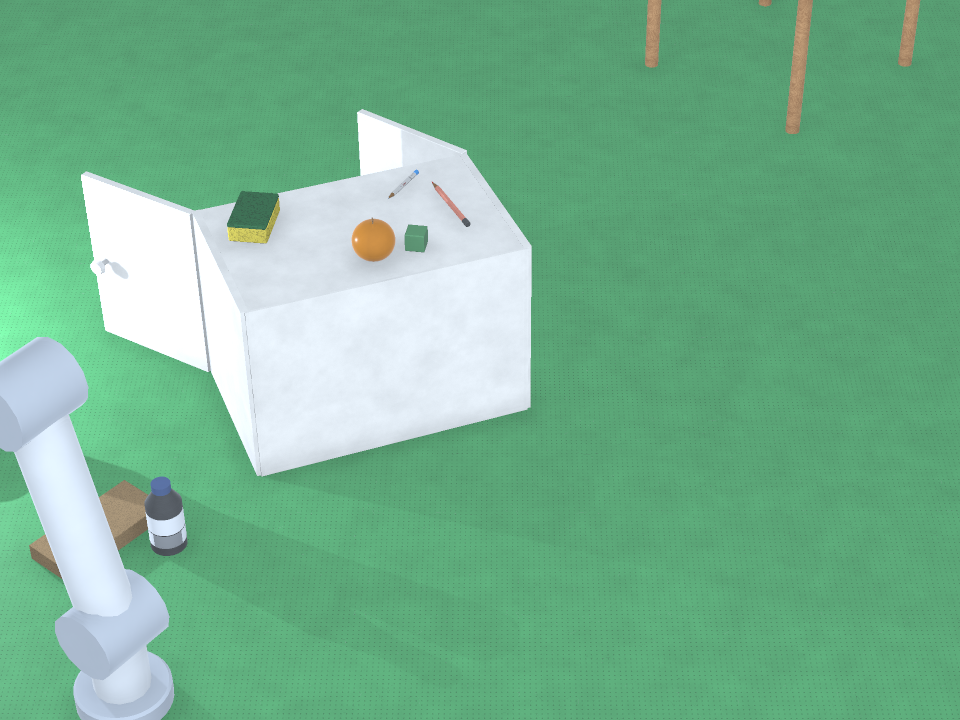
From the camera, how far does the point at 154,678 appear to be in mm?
2834

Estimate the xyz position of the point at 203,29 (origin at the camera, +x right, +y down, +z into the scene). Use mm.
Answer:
(-608, -726, 4389)

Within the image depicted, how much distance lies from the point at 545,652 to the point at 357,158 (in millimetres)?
1383

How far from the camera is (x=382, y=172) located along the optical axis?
10.905ft

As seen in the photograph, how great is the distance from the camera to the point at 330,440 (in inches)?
127.26

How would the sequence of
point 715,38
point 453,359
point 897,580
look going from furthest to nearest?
point 715,38 → point 453,359 → point 897,580

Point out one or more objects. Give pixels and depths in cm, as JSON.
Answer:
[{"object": "cube", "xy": [416, 238], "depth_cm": 312.5}, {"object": "bottle", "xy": [165, 518], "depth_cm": 303.3}]

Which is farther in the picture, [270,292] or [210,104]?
[210,104]

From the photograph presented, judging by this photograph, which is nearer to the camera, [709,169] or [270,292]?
[270,292]

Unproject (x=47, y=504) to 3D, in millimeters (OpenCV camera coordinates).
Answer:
(-565, 189, 2610)

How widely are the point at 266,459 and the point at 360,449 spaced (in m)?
0.16

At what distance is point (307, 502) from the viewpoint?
3174 millimetres

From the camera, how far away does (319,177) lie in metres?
3.92

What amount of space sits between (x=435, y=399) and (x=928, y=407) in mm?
828

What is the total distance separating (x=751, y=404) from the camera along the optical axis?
3.36m

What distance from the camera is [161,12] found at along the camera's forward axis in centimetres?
445.2

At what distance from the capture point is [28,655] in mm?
2919

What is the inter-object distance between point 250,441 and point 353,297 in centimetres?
31.5
